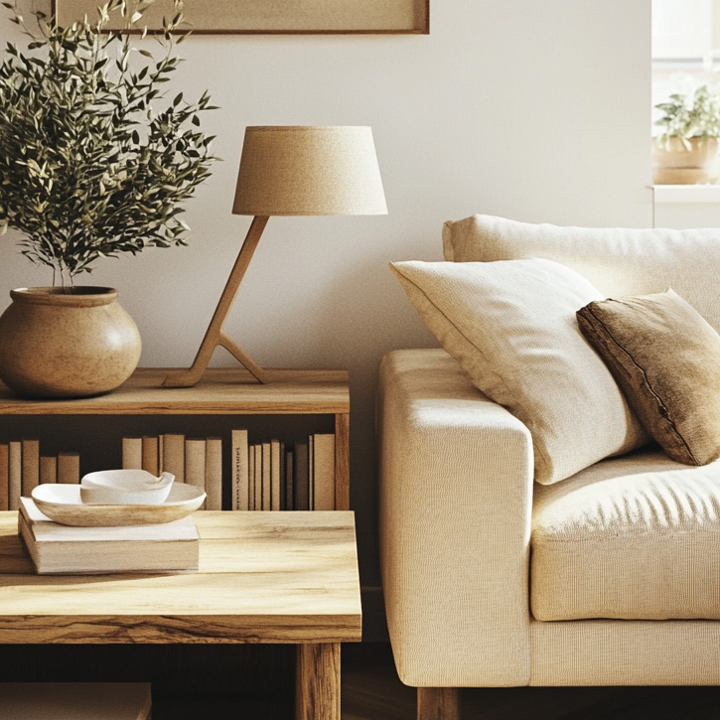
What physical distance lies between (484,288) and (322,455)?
0.51m

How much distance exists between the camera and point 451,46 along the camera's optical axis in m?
2.94

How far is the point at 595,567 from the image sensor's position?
203 centimetres

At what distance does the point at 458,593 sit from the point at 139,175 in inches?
41.1

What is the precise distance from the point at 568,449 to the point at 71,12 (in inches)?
64.4

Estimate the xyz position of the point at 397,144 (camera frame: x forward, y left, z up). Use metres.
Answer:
(2.95, -0.09, 0.53)

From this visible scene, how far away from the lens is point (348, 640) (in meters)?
1.49

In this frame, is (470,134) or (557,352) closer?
(557,352)

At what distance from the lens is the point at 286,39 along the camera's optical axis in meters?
2.93

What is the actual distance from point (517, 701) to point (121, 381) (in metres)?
1.05

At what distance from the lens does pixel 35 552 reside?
1.63m

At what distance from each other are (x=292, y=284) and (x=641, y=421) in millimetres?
1004

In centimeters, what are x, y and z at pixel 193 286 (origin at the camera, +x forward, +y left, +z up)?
(298, 41, 18)

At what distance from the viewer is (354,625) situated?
1486 mm

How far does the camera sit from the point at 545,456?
7.09ft

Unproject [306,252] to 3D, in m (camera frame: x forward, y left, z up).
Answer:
(2.98, 0.13, 0.27)

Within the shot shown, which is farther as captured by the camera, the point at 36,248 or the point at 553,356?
the point at 36,248

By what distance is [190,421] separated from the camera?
2963 millimetres

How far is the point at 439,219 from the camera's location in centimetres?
298

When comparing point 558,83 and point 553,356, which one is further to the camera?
point 558,83

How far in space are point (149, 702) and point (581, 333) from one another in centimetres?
111
